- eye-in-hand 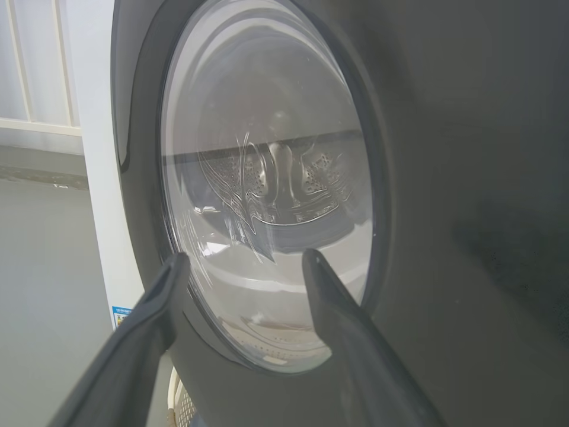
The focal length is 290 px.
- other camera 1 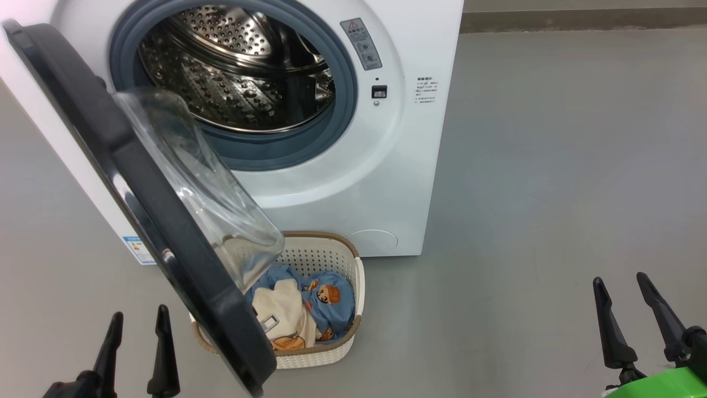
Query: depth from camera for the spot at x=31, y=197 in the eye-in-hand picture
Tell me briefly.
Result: The spot at x=31, y=197 in the eye-in-hand picture sits about 96.6 cm away.
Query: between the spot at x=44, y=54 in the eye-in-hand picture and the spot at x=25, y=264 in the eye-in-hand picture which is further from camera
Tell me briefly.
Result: The spot at x=44, y=54 in the eye-in-hand picture lies farther out.
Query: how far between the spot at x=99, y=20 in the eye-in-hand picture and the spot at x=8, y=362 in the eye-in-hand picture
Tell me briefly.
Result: Straight line: 63.7 cm.
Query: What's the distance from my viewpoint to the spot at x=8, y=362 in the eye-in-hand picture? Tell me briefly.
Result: Maybe 49.7 cm.
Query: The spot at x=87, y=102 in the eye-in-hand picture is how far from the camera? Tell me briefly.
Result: Approximately 34.9 cm.
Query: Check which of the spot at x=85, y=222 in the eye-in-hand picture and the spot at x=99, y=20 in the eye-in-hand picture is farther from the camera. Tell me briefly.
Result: Farther: the spot at x=85, y=222 in the eye-in-hand picture
